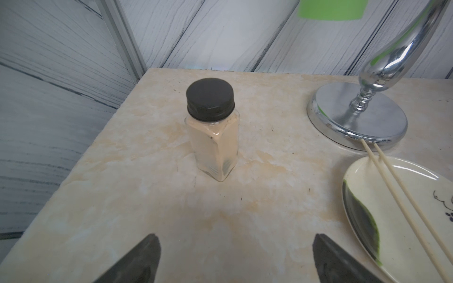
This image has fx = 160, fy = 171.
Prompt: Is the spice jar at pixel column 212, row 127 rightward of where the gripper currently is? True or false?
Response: false

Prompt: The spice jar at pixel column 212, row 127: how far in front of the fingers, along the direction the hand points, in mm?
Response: 69 mm

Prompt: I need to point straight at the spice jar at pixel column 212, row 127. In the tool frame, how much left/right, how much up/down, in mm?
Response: 17 mm left and 42 mm up

